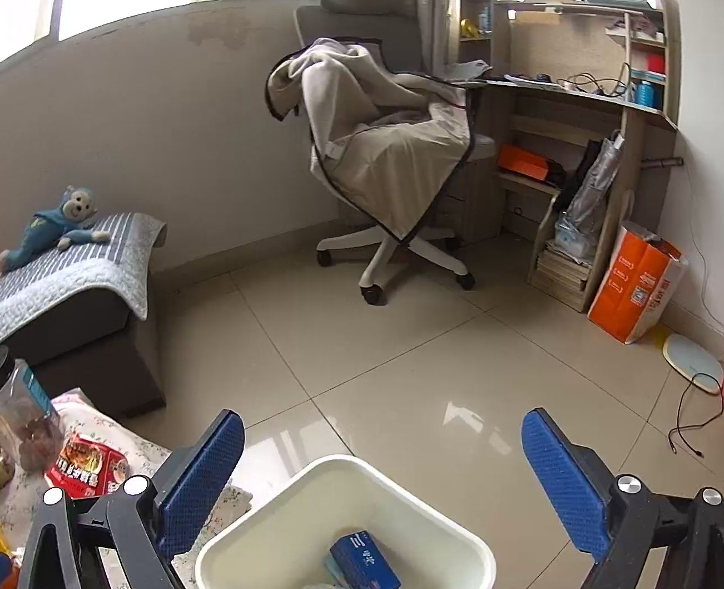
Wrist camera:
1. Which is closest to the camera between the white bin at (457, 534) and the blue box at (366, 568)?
white bin
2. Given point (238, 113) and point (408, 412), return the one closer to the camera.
point (408, 412)
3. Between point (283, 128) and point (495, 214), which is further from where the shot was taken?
point (495, 214)
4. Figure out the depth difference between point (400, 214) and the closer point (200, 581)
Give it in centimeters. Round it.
62
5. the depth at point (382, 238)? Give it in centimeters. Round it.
122
